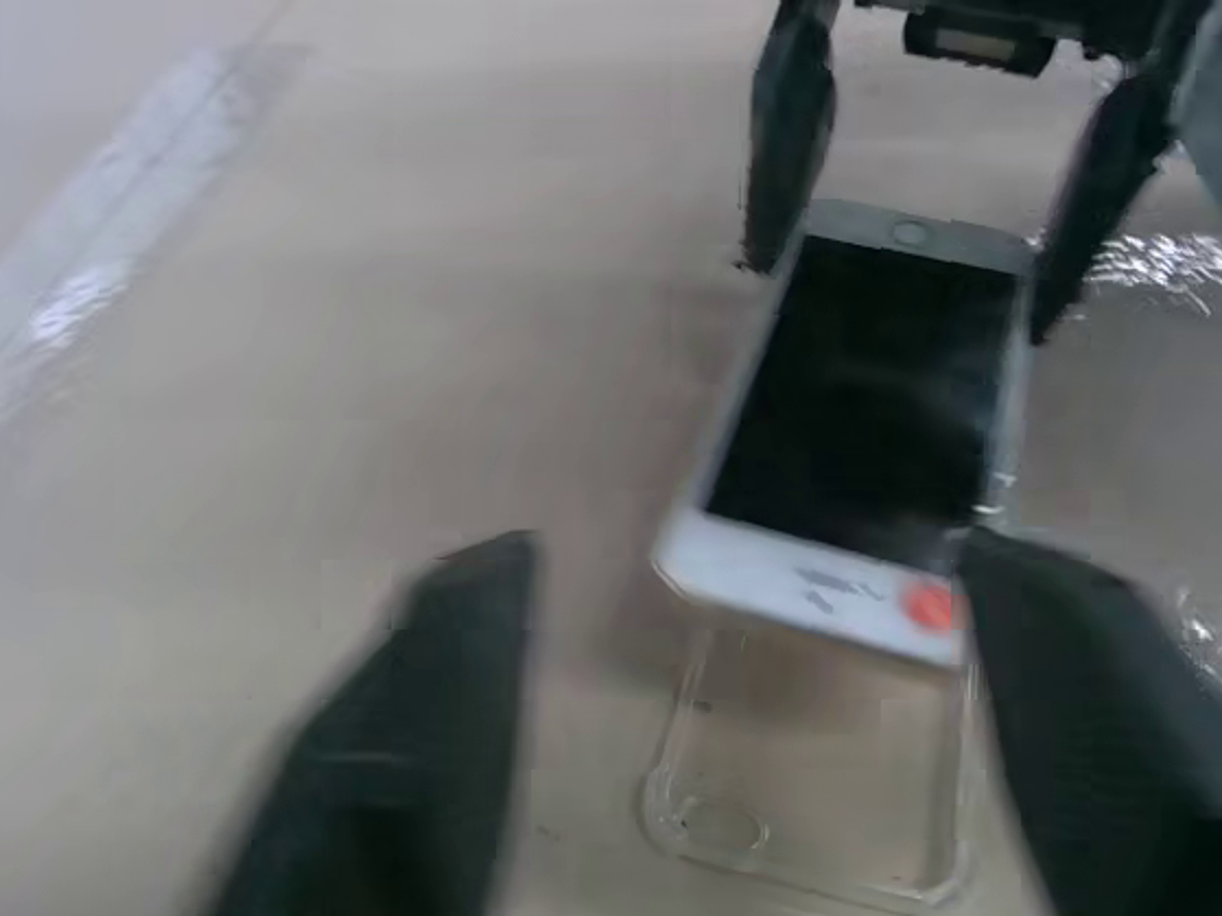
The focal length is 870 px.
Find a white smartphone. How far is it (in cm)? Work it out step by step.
Pixel: (862, 442)
Edge pixels: (730, 389), (1008, 458)
Apparent span = sqrt((1008 - 730)^2 + (458 - 389)^2) = 286 px
Physical span: about 5.6 cm
Depth = focal length * physical span / apparent span = 870 * 5.6 / 286 = 17.0 cm
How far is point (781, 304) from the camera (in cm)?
18.9
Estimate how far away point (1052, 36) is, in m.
0.199
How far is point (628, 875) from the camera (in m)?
0.147
